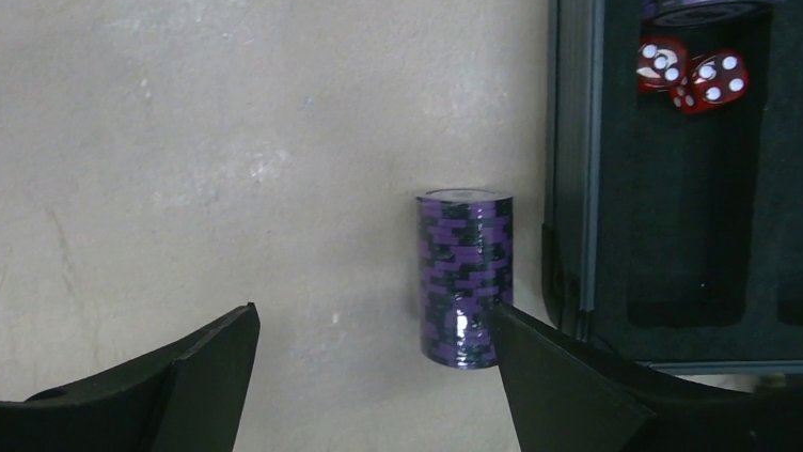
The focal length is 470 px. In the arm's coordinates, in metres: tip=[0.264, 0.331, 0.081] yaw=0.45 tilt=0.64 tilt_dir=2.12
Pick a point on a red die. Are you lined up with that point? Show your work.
Red die: pixel (661, 51)
Where the gripper would land if it went straight down: (386, 263)
Gap right in the image: about 0.095 m
Gap up in the image: about 0.084 m
Image right, in the arm's axes = (cos(yaw), sin(yaw)) = (cos(0.45), sin(0.45)) = (0.900, 0.435)
Image up, in the arm's axes = (-sin(yaw), cos(yaw)) = (-0.435, 0.900)
Move = gap right * image right + gap up * image up = 0.095 * (0.900, 0.435) + 0.084 * (-0.435, 0.900) = (0.049, 0.117) m
Target = tip + move = (0.264, 0.331) + (0.049, 0.117) = (0.313, 0.448) m
Distance to move = sqrt(0.049^2 + 0.117^2) = 0.127 m
Lined up (within 0.02 m)? 0.127 >= 0.02, so no
